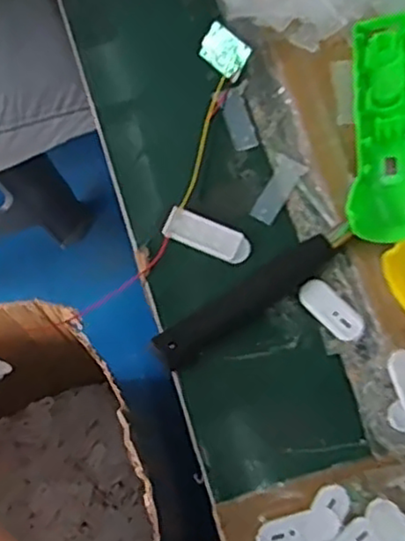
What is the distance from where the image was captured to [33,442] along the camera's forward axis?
1110 mm

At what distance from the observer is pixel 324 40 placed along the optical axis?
0.506 m

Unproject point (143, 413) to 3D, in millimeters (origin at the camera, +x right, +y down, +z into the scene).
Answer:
(-90, 218, 1023)

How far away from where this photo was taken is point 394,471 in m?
0.411

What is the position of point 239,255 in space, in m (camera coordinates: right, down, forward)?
(0.024, -0.009, 0.460)

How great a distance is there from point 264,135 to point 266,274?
0.110 m

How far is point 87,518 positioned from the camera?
1079mm

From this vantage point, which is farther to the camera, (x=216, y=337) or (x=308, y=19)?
(x=308, y=19)

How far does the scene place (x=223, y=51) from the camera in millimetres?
501

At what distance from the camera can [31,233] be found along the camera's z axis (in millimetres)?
1234

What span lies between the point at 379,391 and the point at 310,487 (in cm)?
7.4

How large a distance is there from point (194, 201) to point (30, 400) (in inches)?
30.01

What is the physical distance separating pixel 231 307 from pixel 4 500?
32.38 inches

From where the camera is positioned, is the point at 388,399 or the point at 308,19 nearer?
the point at 388,399

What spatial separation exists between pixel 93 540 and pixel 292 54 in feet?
2.780

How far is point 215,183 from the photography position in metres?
0.481

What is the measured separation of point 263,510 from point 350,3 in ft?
1.157

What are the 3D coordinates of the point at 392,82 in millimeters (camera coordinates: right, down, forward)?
(127, -124, 472)

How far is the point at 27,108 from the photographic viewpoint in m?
0.730

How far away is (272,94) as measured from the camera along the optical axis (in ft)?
1.646
